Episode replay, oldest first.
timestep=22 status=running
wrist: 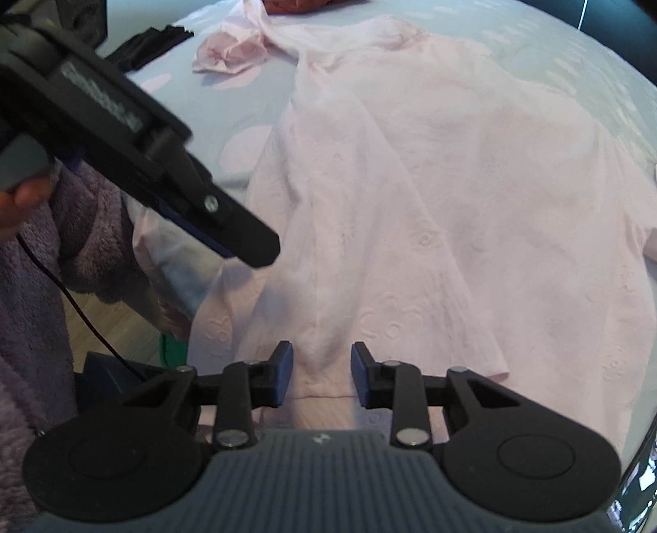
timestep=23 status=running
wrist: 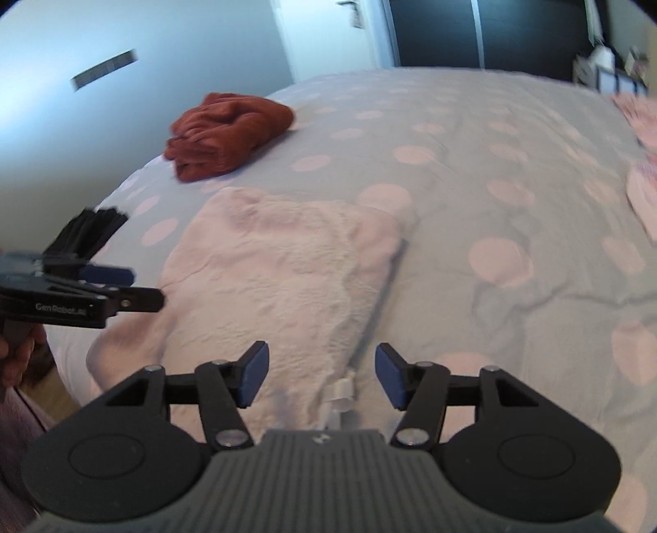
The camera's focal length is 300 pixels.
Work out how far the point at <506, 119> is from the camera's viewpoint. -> Roughly 55.2 centimetres from the viewpoint.
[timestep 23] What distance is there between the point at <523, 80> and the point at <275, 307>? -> Around 138.1 centimetres.
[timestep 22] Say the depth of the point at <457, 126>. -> Somewhere near 22.8 centimetres.
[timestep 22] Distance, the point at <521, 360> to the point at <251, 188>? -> Somewhere around 22.4 centimetres.
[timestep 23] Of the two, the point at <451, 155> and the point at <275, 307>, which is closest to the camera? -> The nearer one is the point at <275, 307>.
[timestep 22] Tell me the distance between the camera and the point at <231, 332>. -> The point at <231, 332> sits about 18.6 centimetres away.
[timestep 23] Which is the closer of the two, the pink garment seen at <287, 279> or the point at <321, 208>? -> the pink garment seen at <287, 279>
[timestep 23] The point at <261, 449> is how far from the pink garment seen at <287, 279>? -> Roughly 20.0 centimetres in a straight line.
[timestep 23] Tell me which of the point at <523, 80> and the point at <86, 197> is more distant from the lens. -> My answer is the point at <86, 197>.
